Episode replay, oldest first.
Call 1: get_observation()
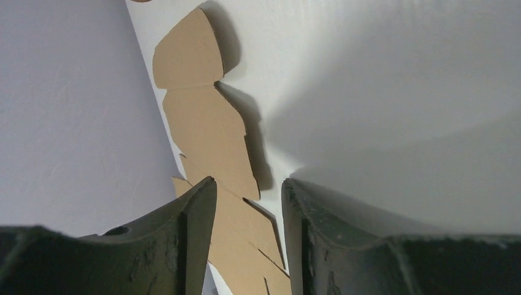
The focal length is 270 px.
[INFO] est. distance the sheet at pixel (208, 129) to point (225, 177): 45 millimetres.
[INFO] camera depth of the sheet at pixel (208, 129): 232 millimetres.
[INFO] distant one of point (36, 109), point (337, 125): Point (36, 109).
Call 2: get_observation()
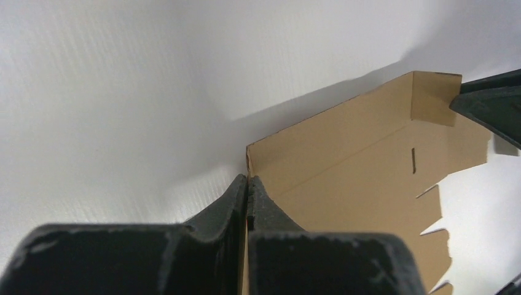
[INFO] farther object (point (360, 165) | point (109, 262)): Point (360, 165).
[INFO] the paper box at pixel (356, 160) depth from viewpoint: 223 millimetres.
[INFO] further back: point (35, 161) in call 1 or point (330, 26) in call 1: Point (35, 161) in call 1.
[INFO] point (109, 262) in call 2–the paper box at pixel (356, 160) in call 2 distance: 216 millimetres.
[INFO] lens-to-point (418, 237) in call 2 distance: 284 millimetres.
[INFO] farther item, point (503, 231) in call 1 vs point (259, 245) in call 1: Point (259, 245) in call 1.
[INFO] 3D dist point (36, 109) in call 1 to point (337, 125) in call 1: 458 millimetres.
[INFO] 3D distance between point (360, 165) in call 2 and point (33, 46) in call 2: 233 millimetres.
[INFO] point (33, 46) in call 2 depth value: 137 millimetres.
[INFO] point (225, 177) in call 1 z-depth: 238 millimetres.
